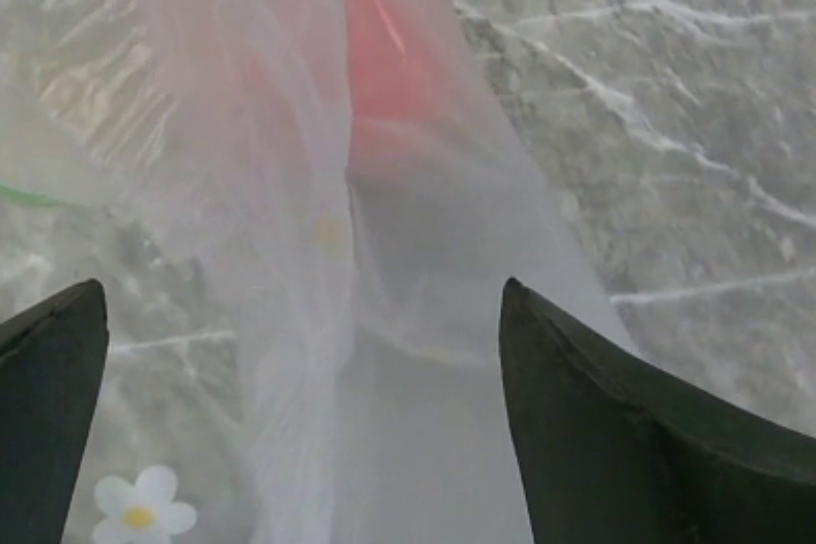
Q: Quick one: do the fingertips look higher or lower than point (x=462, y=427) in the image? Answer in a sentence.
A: The fingertips are higher in the image.
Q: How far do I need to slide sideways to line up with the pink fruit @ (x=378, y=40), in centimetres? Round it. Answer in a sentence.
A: In the left-right direction, the pink fruit @ (x=378, y=40) is displaced from the claw by 2 cm to the right.
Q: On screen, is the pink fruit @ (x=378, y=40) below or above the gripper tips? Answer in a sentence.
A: In the photo, the pink fruit @ (x=378, y=40) is above the gripper tips.
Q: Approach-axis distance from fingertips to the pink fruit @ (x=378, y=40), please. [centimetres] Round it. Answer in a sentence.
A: The pink fruit @ (x=378, y=40) lies ahead of the gripper tips, along the gripper axis, by 13 cm.
